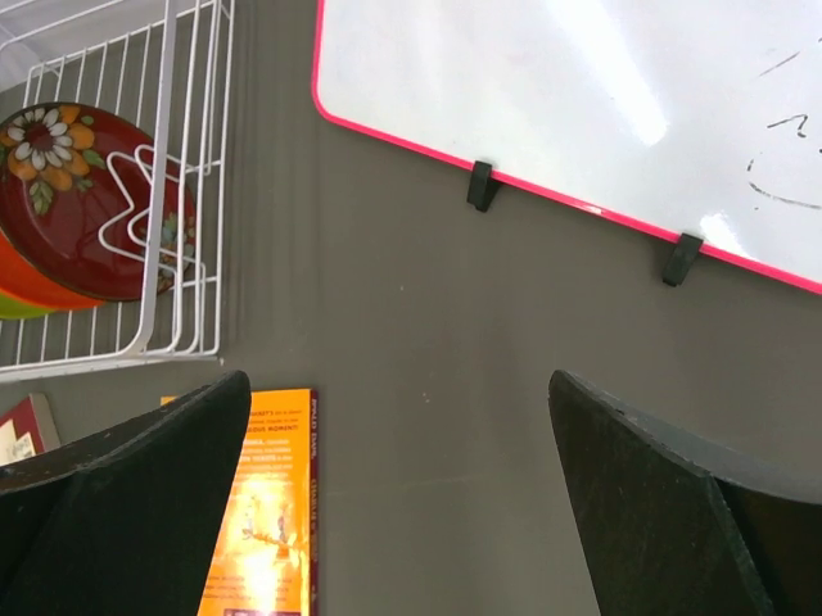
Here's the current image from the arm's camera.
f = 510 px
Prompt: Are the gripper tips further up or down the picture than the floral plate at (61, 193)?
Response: Down

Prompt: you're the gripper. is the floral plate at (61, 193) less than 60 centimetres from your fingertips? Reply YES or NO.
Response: YES

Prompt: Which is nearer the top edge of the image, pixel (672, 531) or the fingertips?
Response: The fingertips

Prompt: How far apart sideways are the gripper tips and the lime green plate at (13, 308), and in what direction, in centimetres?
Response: 31.0 centimetres to the left

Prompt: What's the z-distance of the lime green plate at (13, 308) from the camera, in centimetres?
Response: Around 39.3 centimetres

